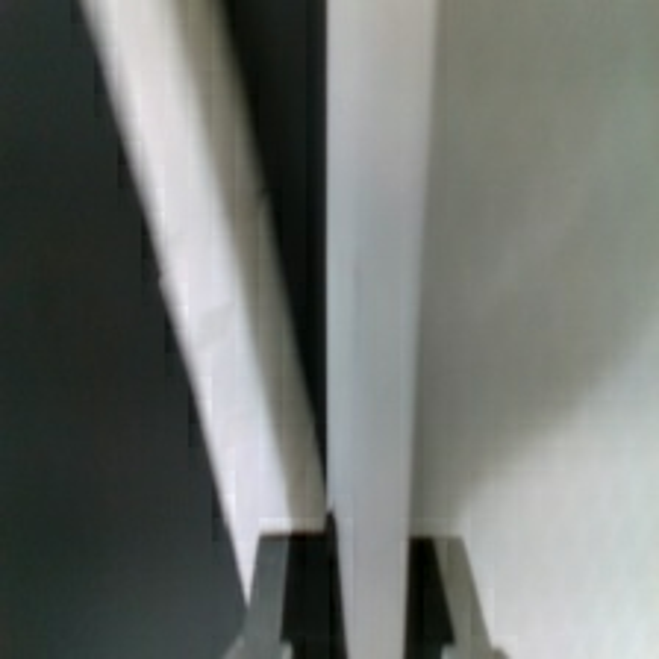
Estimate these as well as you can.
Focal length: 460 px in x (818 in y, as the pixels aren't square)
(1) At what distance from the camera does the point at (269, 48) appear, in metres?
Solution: 0.145 metres.
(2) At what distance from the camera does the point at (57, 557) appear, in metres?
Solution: 0.206 metres.
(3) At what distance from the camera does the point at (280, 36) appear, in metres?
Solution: 0.143 metres.
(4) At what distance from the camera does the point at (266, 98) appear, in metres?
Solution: 0.148 metres.
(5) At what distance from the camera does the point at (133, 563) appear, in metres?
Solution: 0.195 metres.
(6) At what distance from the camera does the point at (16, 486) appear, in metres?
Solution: 0.205 metres.
